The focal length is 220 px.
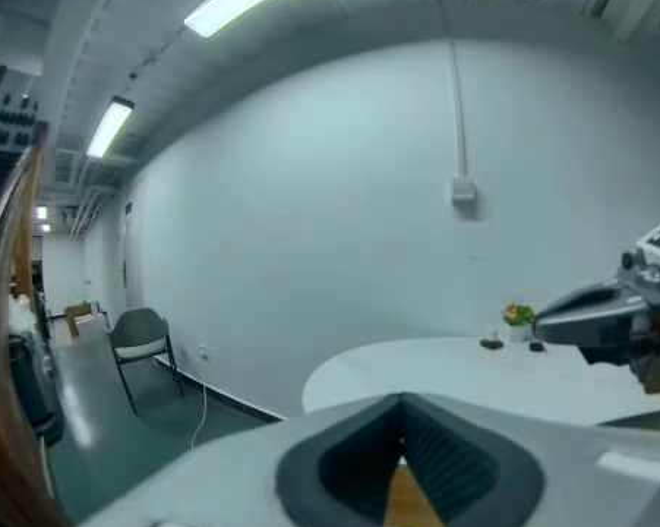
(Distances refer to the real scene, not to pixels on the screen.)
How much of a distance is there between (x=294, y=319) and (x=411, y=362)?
2.176 feet

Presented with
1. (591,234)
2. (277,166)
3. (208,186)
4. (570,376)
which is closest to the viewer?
(570,376)

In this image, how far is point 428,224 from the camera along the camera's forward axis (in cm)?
79.1

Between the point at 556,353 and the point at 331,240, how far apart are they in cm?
98.5

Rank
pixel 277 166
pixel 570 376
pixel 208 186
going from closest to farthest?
pixel 570 376, pixel 277 166, pixel 208 186

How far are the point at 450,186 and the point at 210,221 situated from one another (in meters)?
1.40

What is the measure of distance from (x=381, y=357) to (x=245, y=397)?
3.856 ft

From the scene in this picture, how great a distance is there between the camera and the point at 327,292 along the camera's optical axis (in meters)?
1.00

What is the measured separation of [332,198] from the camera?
990mm

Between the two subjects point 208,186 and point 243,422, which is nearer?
point 243,422

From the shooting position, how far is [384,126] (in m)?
0.88

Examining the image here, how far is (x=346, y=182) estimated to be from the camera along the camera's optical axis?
959 millimetres

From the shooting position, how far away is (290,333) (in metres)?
1.11

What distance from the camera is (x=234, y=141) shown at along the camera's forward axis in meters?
1.33

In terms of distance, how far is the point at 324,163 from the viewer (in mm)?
1014

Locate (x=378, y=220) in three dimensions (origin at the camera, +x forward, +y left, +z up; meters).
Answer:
(0.888, -0.193, 0.181)

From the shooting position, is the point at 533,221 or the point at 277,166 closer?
the point at 533,221

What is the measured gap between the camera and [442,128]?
0.75 m

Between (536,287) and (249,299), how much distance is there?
1384 mm

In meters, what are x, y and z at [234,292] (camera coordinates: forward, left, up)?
(1.307, 0.563, -0.159)

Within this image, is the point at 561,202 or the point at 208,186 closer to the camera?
the point at 561,202

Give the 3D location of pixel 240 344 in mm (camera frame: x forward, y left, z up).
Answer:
(1304, 558, -477)

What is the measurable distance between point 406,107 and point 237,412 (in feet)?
6.67
